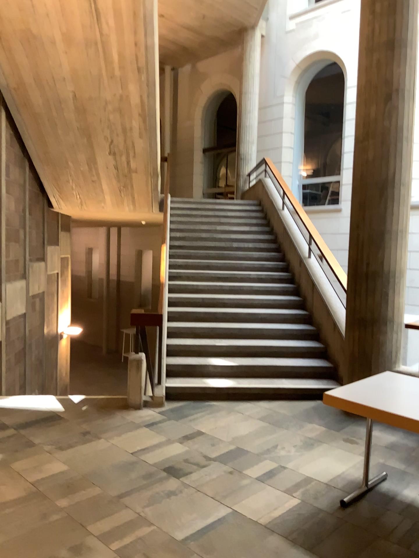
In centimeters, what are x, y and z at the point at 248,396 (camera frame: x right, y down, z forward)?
(43, 132, 492)

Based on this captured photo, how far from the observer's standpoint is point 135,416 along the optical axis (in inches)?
170

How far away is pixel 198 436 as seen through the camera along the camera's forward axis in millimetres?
3893

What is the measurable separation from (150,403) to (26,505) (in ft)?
6.48

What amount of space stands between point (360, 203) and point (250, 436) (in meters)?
2.40

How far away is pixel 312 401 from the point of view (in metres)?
4.82

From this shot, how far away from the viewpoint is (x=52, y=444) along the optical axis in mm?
3650

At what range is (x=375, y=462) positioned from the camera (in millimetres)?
3467

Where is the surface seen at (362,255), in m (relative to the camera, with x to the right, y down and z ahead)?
(1.48, -0.17, 4.46)

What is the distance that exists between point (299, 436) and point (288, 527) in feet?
4.35

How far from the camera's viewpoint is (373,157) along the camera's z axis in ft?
14.3

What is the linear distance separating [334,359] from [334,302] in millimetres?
630

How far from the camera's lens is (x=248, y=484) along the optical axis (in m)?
3.12

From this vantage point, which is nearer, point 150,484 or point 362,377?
point 150,484

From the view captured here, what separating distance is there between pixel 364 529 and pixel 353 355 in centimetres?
211

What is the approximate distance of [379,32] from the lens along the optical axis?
4.28 metres

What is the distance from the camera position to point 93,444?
12.0 ft

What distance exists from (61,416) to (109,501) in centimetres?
159

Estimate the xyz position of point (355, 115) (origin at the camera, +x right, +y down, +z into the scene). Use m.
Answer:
(1.44, -1.54, 4.53)
